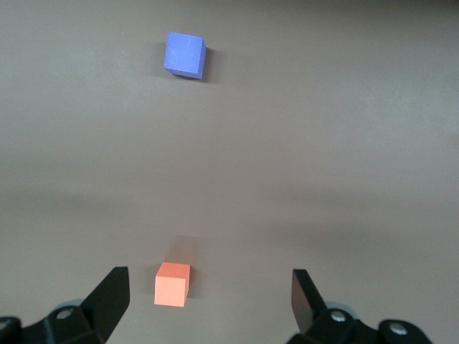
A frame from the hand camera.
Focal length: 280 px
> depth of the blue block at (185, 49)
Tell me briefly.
The camera sees the blue block at (185, 49) at a depth of 0.469 m.
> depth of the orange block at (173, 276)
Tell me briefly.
The camera sees the orange block at (173, 276) at a depth of 0.557 m.
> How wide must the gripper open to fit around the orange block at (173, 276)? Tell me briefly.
The orange block at (173, 276) has a width of 0.067 m.
